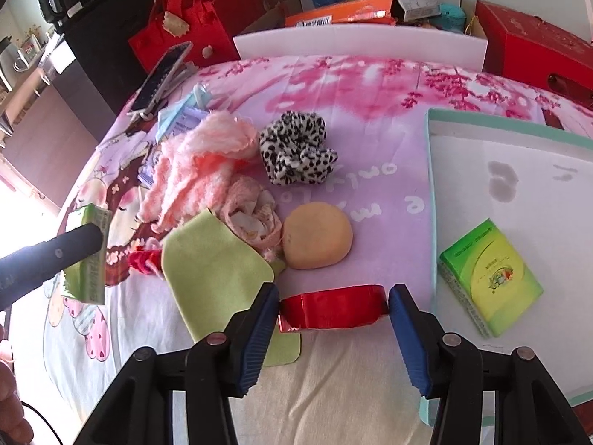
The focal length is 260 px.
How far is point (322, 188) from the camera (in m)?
0.216
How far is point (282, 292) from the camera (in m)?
0.176
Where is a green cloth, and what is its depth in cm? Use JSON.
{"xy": [216, 273], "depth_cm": 15.9}
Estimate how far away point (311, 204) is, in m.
0.190
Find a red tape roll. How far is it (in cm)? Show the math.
Location: (333, 309)
Edge pixels: (329, 289), (335, 329)
Span in pixels = sqrt((335 - 329)^2 + (329 - 289)^2) = 40 px
Real span ≈ 1.8 cm
Depth = focal length * real span / span in pixels = 260 * 1.8 / 40 = 11.7 cm
